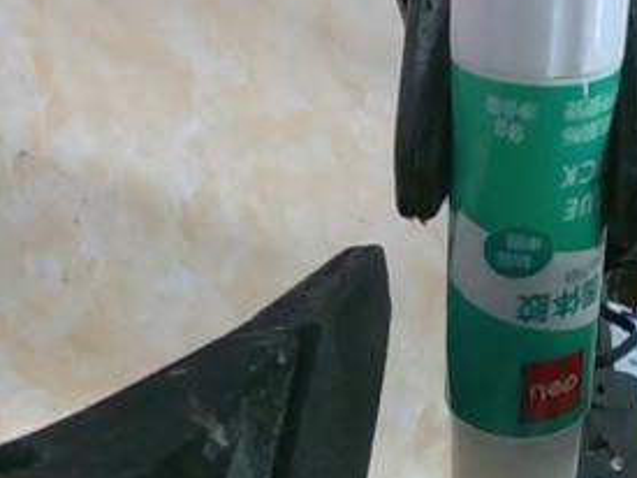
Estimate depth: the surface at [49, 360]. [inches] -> Around 15.6 inches.
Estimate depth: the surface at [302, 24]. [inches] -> Around 21.3 inches.
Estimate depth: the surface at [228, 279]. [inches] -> Around 17.9 inches.
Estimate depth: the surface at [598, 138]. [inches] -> Around 4.2 inches.
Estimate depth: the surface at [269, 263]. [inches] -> Around 18.5 inches.
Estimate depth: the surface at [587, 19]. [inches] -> Around 3.9 inches.
